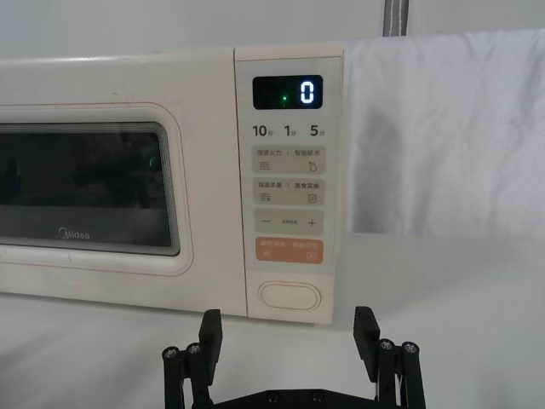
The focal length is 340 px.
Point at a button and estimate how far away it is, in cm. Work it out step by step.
Position in the image: (290, 296)
Endpoints: (259, 293), (320, 297)
Size in pixels = √((320 − 259)² + (297 − 293)²) = 61 px
Physical size ≈ 5.6 cm
Depth = focal length × physical size ÷ size in pixels = 340 × 5.6 ÷ 61 = 31.2 cm
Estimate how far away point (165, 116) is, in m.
0.275
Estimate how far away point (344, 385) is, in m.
0.262
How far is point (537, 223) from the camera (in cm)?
57.4
